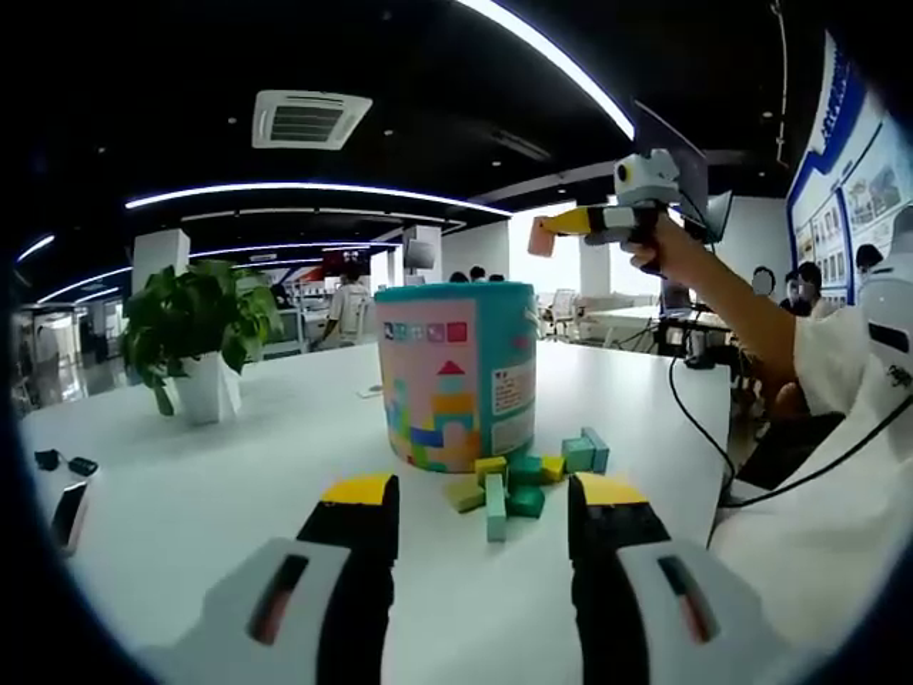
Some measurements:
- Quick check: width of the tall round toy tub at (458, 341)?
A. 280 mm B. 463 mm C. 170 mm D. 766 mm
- C.
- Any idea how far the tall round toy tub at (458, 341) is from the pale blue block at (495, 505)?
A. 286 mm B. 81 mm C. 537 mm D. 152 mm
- D.
